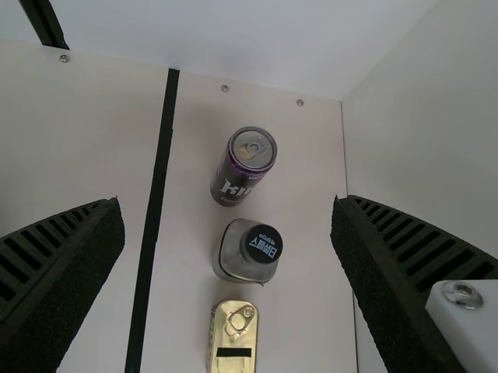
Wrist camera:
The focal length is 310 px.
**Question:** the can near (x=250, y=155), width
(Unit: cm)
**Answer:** That'd be about 5.4 cm.

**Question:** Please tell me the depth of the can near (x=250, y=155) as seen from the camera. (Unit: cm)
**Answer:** Maybe 33.6 cm.

